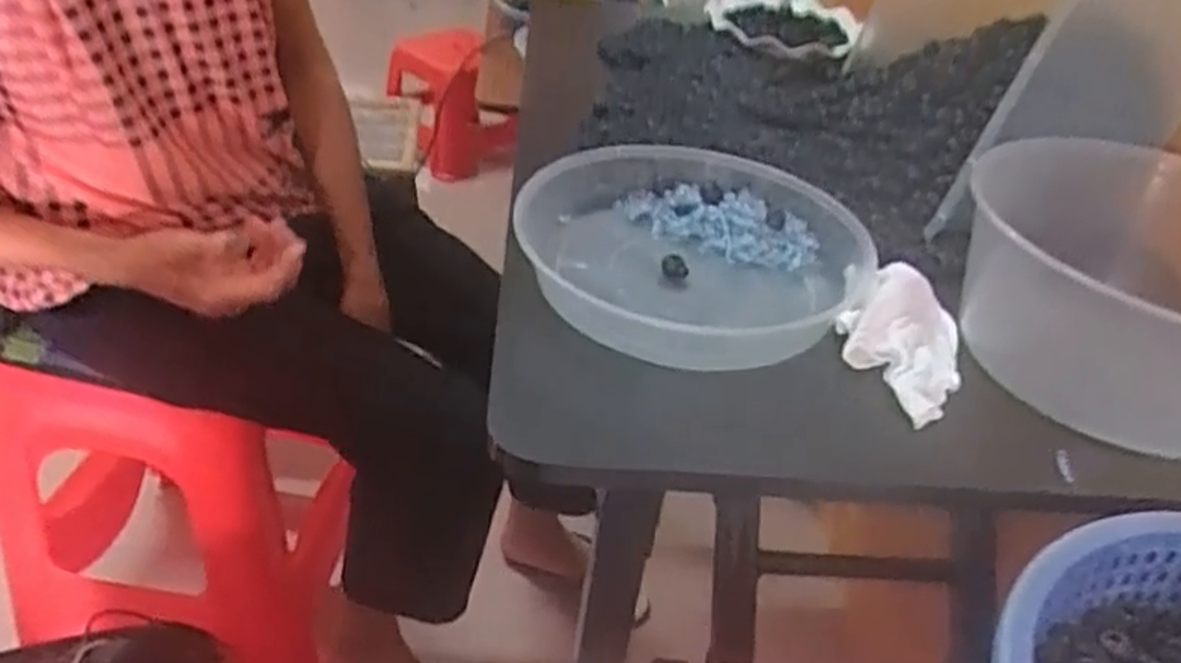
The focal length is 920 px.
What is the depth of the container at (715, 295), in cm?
60.8
